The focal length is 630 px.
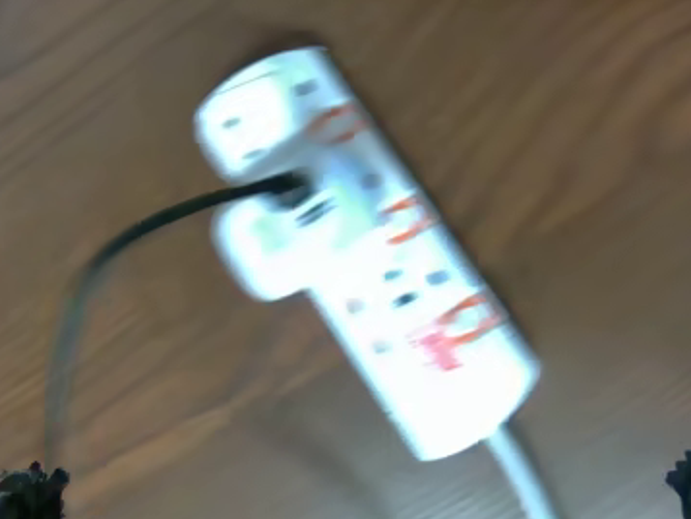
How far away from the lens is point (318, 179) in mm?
264

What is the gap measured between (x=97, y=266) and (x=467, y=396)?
0.218 meters

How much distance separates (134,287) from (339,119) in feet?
0.498

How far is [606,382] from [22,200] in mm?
335

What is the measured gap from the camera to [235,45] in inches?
13.23

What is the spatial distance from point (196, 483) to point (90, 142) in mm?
201

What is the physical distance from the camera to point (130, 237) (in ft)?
1.156

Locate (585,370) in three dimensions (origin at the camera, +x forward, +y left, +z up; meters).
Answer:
(0.295, -0.114, -0.053)

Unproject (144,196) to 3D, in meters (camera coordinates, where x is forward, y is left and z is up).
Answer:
(0.350, 0.112, 0.035)

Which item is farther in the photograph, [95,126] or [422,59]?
[95,126]

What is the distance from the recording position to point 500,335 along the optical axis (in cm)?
28.4

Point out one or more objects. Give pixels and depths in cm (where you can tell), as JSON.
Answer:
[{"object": "socket", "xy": [374, 275], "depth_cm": 29.2}, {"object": "black cable", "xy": [138, 231]}]

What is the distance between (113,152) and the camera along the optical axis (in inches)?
13.96

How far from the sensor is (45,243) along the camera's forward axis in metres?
0.366

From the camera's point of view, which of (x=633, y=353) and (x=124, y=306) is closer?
(x=633, y=353)

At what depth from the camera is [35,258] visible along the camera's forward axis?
14.48 inches

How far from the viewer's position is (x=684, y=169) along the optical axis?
0.933 ft
